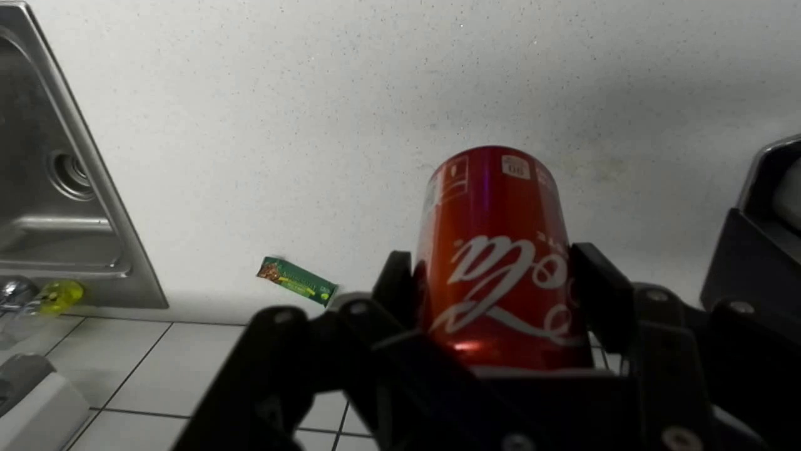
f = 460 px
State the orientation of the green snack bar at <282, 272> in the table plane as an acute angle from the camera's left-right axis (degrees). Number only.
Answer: 23
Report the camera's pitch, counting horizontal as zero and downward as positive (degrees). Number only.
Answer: 56
